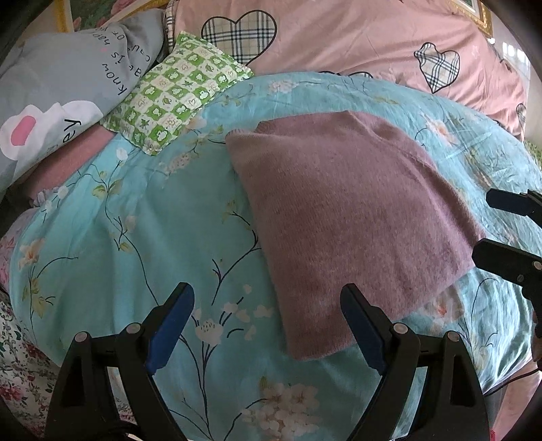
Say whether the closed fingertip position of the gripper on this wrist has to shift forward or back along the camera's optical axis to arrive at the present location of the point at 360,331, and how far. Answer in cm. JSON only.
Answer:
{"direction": "back", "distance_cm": 5.3}

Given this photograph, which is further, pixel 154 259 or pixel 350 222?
pixel 154 259

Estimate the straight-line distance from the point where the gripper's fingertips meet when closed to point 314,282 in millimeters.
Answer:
31

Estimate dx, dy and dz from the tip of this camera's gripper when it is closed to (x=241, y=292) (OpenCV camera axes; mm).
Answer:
(-22, 20, 34)

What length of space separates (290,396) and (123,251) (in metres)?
0.23

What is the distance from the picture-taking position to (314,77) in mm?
412

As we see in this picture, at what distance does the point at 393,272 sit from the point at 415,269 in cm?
2.2

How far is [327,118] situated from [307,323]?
260 millimetres

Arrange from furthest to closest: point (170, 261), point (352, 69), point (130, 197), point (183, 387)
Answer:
point (352, 69)
point (130, 197)
point (170, 261)
point (183, 387)

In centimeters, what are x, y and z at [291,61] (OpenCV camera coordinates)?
(6.1, -43.3, 41.6)

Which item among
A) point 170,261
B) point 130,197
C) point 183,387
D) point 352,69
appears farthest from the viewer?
point 352,69

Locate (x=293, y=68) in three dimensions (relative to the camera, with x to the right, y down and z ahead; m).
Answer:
(0.067, -0.420, 0.433)

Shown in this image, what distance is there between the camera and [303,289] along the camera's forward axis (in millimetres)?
132

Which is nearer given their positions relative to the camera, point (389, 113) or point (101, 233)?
point (101, 233)

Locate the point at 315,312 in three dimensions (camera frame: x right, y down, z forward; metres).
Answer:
(0.030, 0.055, 0.123)

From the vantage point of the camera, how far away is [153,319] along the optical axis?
0.07 metres

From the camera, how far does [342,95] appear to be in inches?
14.35

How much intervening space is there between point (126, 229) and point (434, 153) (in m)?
0.49

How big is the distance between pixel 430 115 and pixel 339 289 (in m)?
0.49

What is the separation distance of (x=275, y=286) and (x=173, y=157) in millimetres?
286

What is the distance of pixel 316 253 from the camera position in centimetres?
13.8

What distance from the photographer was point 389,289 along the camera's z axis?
120mm

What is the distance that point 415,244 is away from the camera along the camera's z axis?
130mm

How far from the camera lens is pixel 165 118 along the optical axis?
0.35m

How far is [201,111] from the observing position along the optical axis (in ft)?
1.28

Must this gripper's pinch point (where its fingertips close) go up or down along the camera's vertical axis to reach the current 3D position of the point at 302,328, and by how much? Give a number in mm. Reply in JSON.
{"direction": "down", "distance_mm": 32}

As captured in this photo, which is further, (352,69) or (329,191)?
(352,69)
